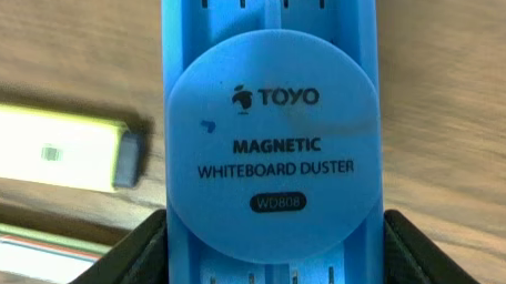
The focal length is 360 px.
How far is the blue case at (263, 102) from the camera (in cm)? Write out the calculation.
Physical span ≈ 4.6 cm
Edges: (165, 105), (377, 100)
Span in the image = sqrt((377 - 165)^2 + (105 - 100)^2) = 212 px
Distance from the camera = focal length * physical span / span in the image = 360 * 4.6 / 212 = 7.8 cm
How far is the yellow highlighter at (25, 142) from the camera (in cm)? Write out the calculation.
Physical span ≈ 2.7 cm
Edges: (20, 179), (31, 108)
Span in the image = sqrt((31 - 20)^2 + (179 - 108)^2) = 72 px
Distance from the camera = focal length * physical span / span in the image = 360 * 2.7 / 72 = 13.5 cm
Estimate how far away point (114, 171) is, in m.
0.135
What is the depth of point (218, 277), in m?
0.082
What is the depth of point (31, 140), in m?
0.133
